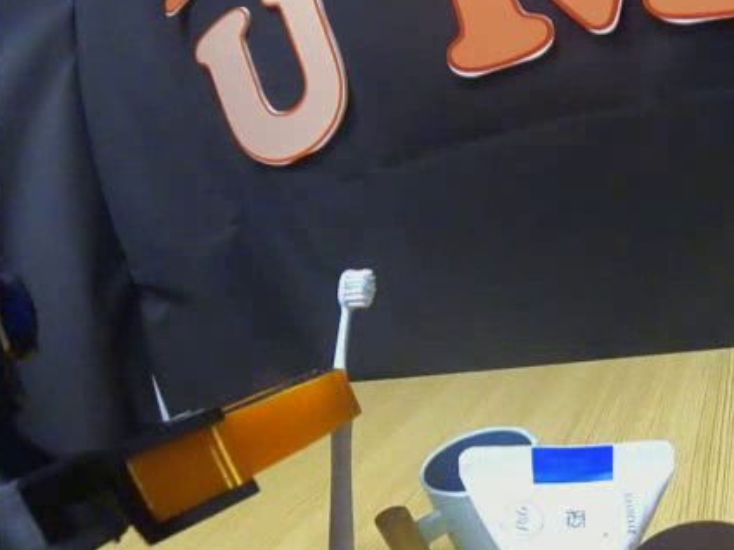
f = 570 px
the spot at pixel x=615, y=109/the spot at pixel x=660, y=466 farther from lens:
The spot at pixel x=615, y=109
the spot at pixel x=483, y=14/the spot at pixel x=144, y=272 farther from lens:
The spot at pixel x=144, y=272
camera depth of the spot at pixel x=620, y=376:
20.1 inches
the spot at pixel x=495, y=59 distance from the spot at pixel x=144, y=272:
26.6 inches
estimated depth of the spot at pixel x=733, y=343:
18.1 inches
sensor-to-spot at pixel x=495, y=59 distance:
19.8 inches
